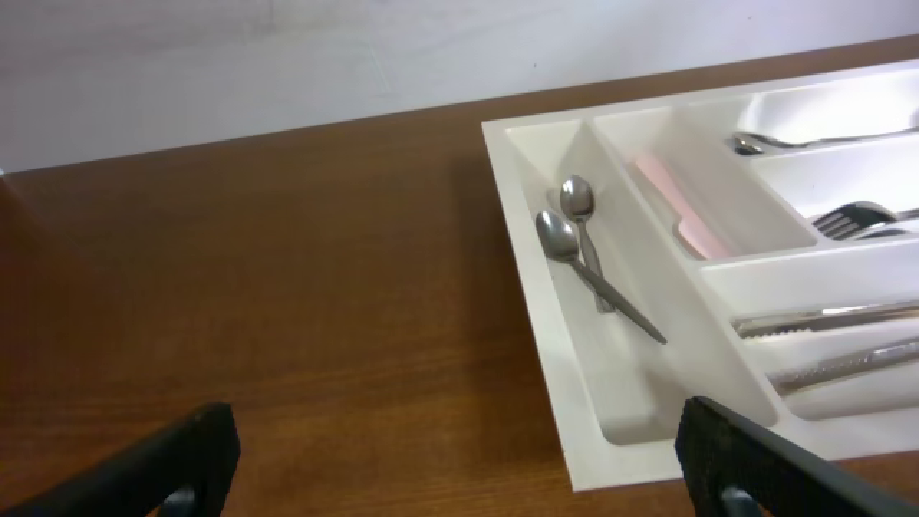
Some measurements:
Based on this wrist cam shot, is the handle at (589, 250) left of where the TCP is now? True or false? False.
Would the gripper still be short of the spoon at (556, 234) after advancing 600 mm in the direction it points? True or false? False.
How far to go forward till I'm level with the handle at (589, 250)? Approx. 245 mm.
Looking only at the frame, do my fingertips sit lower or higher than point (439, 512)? Higher.
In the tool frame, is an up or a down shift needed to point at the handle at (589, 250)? Down.
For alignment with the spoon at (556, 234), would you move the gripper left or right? Right.
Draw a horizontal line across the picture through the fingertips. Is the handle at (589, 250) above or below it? Above.
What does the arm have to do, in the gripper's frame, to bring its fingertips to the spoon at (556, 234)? 70 mm to the right, 62 mm down, 244 mm forward.
